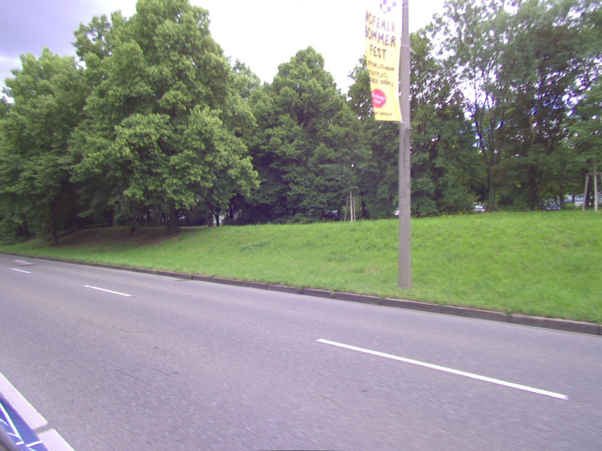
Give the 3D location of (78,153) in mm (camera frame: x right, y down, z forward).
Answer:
(-14548, -4618, 24588)

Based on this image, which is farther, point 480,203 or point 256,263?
point 480,203

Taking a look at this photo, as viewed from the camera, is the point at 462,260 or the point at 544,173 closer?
the point at 462,260

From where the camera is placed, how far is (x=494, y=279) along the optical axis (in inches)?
344

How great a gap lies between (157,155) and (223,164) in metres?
3.83

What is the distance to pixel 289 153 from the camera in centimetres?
3392

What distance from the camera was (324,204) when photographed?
34846 millimetres

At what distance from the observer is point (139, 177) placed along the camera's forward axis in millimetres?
21450

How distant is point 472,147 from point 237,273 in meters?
25.5

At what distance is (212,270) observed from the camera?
13.2m

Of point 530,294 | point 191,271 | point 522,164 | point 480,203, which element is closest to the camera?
point 530,294

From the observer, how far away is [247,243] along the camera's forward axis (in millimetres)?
18757

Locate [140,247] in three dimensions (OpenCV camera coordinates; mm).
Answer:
(-10825, 1426, 25296)

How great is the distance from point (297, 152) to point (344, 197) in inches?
246

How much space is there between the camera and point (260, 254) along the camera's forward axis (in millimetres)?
16040

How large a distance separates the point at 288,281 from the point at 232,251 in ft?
25.5

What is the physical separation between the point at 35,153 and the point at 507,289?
35.1 metres

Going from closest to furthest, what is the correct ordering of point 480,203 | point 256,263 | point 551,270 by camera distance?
1. point 551,270
2. point 256,263
3. point 480,203

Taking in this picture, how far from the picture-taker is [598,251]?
30.8 feet

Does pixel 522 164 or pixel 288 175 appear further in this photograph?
pixel 288 175

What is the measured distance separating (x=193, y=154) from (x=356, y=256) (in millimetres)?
13256

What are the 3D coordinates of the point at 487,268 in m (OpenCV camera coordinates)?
(4.68, 1.05, 9.43)

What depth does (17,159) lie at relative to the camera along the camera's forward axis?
29910mm
